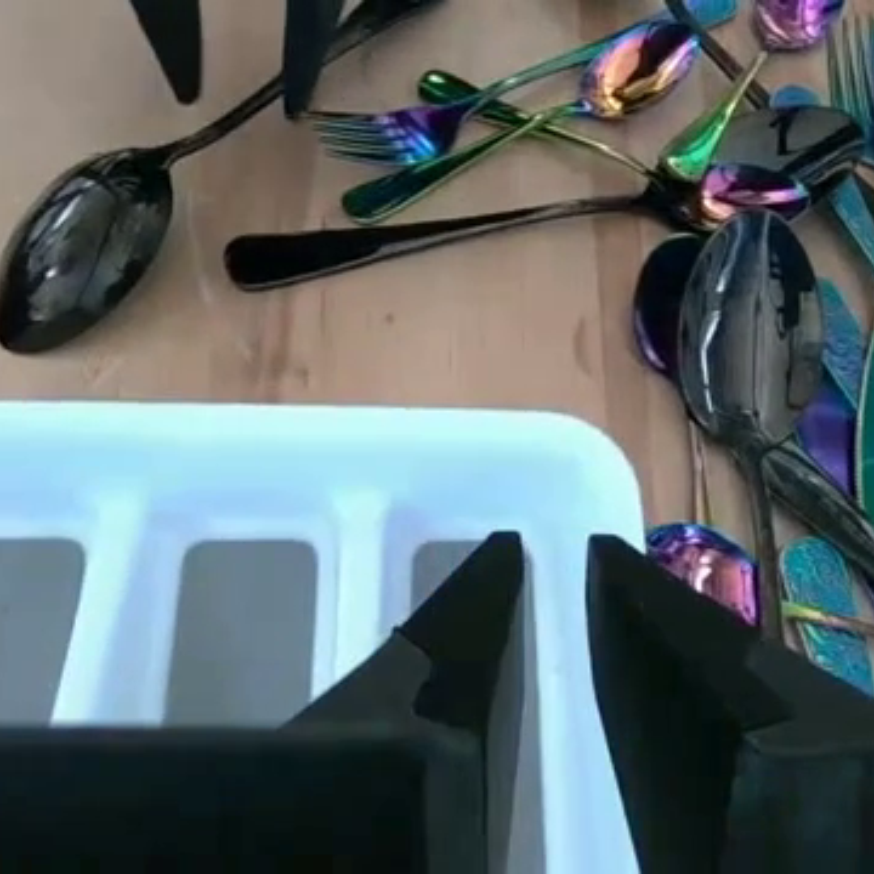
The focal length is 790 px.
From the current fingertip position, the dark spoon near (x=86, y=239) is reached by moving 12.2 centimeters left, 2.9 centimeters up and 12.9 centimeters forward.
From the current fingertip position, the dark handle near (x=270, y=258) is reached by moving 7.6 centimeters left, 2.0 centimeters up and 14.8 centimeters forward.
